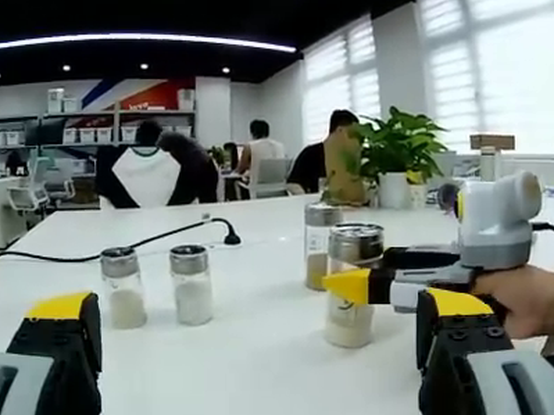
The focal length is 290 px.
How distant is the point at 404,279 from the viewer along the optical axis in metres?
0.20

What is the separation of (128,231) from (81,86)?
5.16 meters

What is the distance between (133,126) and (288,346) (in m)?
5.12

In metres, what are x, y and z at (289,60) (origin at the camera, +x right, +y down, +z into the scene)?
(0.237, -2.488, 4.518)

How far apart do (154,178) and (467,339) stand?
1271 millimetres

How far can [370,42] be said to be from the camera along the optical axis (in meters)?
2.91

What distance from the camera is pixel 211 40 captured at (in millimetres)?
3260

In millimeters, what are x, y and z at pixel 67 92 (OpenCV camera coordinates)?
(-3885, -1997, 4052)

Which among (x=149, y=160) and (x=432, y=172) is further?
(x=149, y=160)

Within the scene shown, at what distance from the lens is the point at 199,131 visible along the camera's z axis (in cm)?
495.6

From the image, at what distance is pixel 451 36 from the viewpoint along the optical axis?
1.94m

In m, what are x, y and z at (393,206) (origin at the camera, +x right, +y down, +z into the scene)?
(0.406, 0.004, 0.963)

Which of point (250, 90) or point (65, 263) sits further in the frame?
point (250, 90)

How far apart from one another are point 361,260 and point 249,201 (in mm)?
1016

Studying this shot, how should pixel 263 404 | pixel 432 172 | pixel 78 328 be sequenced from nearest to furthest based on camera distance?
pixel 78 328 < pixel 263 404 < pixel 432 172

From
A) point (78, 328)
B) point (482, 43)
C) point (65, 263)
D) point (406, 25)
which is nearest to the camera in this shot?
point (78, 328)

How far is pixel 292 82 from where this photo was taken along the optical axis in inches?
181.04

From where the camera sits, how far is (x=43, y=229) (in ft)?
2.10

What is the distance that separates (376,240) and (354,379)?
129mm

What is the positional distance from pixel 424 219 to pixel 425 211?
135 mm

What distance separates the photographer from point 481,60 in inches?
69.62

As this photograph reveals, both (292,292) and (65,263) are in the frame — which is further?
(65,263)

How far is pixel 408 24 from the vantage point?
90.73 inches
